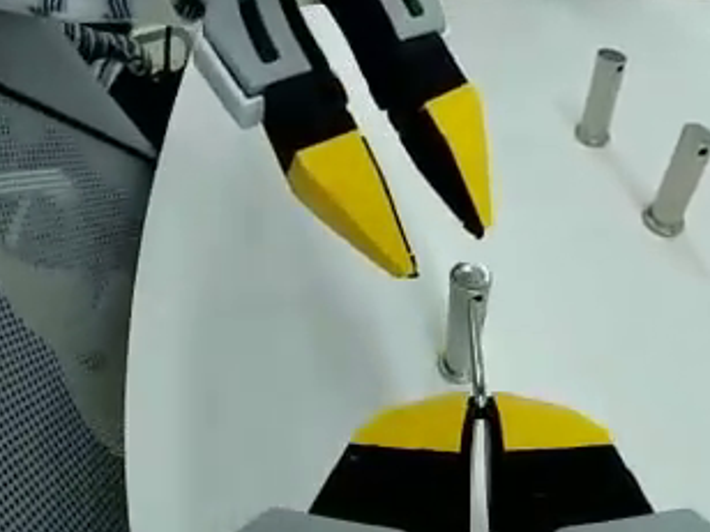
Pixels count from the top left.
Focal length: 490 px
What's the depth to pixel <208, 245> in centimetres? Roughly is fine. Format: JSON

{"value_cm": 26}

If I'm looking through this camera, how far away is pixel <360, 146> in centimetres? Roughly is fine. Format: JSON

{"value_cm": 14}

Give me the depth of pixel <199, 475>. Give it in centimetres. Roughly is fine. Format: JSON

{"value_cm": 18}

